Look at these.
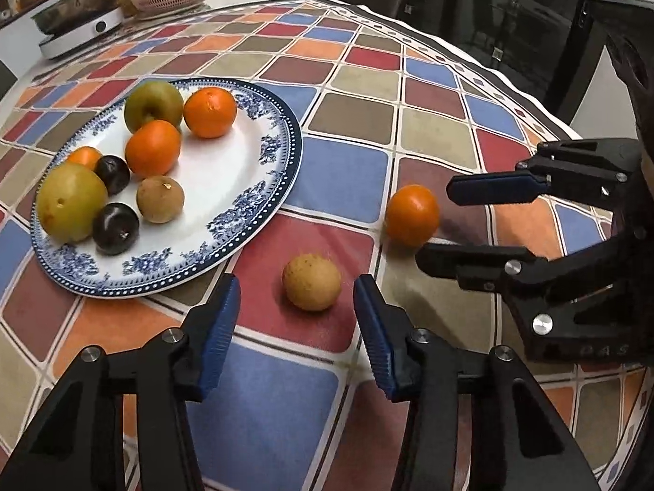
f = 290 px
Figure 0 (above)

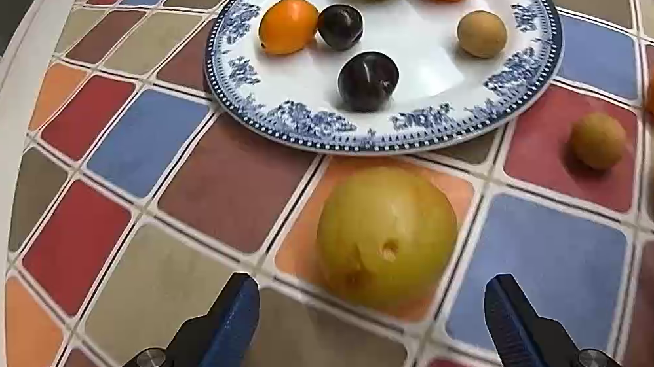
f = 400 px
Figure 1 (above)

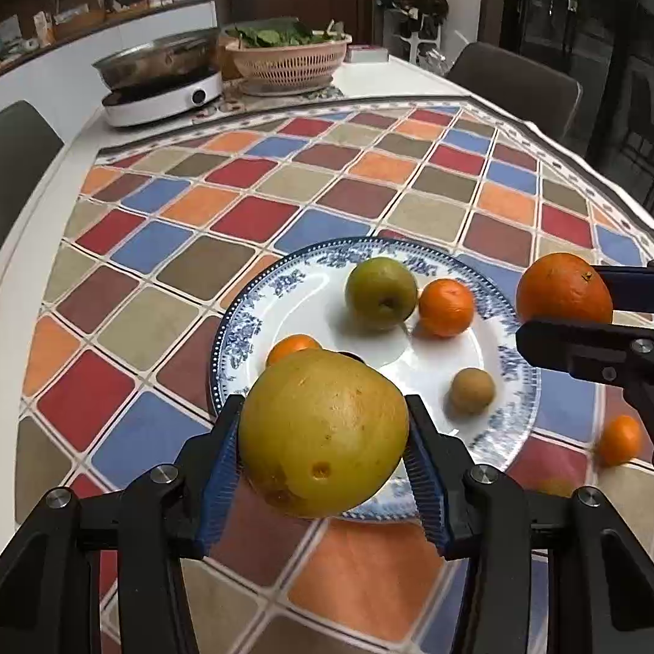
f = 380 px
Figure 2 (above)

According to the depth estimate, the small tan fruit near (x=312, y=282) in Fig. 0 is 11.7 cm from the camera.
